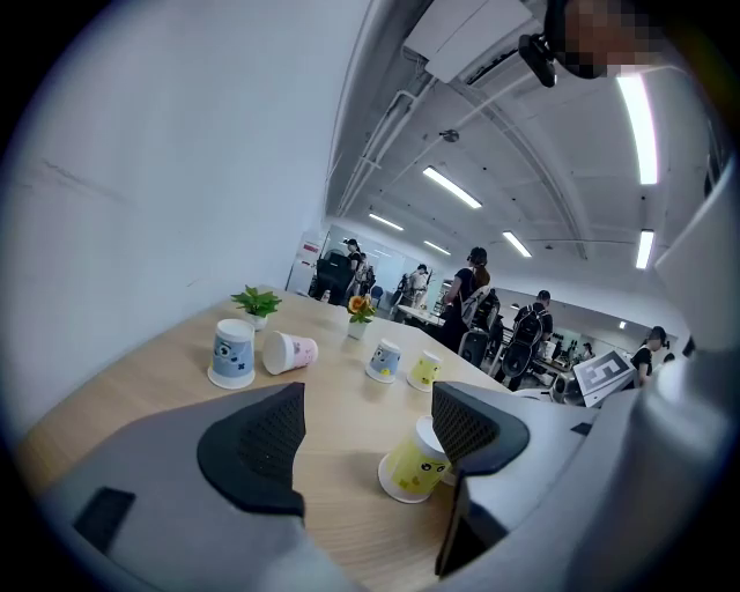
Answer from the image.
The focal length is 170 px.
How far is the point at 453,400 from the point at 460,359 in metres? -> 0.83 m
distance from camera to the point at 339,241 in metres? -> 5.04 m
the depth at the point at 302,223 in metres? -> 1.77 m
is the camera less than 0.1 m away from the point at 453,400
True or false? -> true
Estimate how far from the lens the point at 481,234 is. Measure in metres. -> 4.66 m
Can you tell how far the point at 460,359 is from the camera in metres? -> 0.75 m
